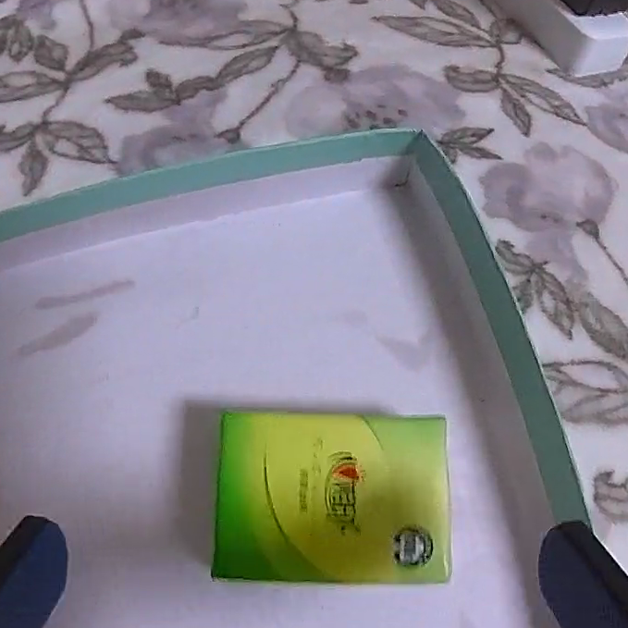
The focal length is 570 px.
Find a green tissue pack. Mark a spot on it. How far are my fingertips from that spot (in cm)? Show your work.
Where the fingertips would meet: at (302, 511), depth ≈ 12.9 cm
Green tissue pack: at (321, 498), depth ≈ 14.4 cm
Forward = object depth − fingertip depth = 14.4 − 12.9 = 1.5 cm
Right of the fingertips ≈ 0.5 cm
Down from the fingertips ≈ 0.1 cm
Distance = √(forward² + right² + down²) = √(1.5² + 0.5² + 0.1²) = 1.6 cm
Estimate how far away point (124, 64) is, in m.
0.239
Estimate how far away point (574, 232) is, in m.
0.208
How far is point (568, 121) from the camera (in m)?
0.231
